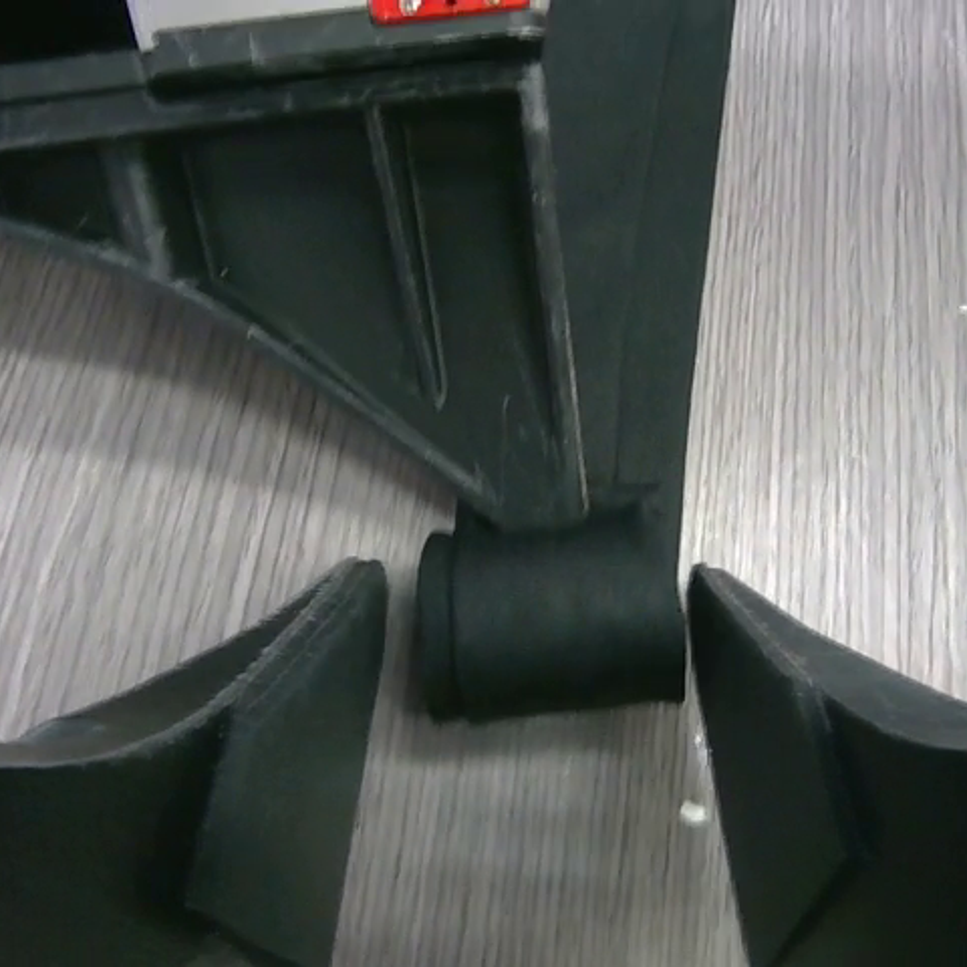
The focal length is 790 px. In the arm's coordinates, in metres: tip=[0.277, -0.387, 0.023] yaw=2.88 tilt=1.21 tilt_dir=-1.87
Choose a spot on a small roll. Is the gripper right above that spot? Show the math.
Small roll: pixel (561, 619)
Where the gripper would land: (538, 584)
Offset right in the picture ≈ 0.003 m
Offset up in the picture ≈ -0.007 m
Picture right, in the arm's axes = (cos(yaw), sin(yaw)) = (cos(2.88), sin(2.88)) = (-0.966, 0.259)
Picture up, in the arm's axes = (-sin(yaw), cos(yaw)) = (-0.259, -0.966)
Move = offset right × picture right + offset up × picture up = 0.003 × (-0.966, 0.259) + (-0.007) × (-0.259, -0.966) = (-0.001, 0.008) m
New position = tip + move = (0.277, -0.387) + (-0.001, 0.008) = (0.276, -0.379) m
Distance to move = √((-0.001)² + 0.008²) = 0.008 m
Lined up (within 0.02 m)? 0.008 < 0.02, so yes
